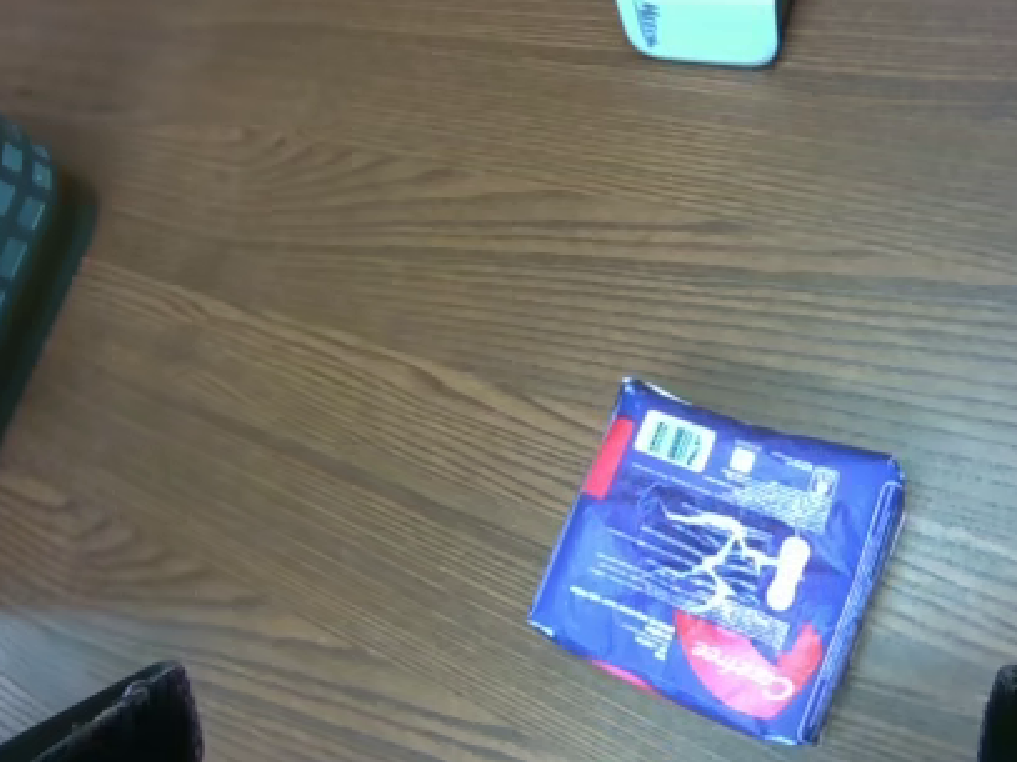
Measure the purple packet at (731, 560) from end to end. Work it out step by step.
True size ≈ 12.5 cm
Endpoints: (577, 502), (862, 611)
Apparent size = √((862 - 577)² + (611 - 502)²) = 305 px
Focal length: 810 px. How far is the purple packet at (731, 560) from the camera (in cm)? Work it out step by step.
Distance from the camera = focal length × true size / apparent size = 810 × 12.5 / 305 = 33.2 cm
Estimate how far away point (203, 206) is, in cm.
57.4
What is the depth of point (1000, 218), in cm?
38.3
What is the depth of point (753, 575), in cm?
32.4
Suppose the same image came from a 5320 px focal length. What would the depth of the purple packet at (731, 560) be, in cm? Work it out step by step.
Distance from the camera = focal length × true size / apparent size = 5320 × 12.5 / 305 = 218.0 cm
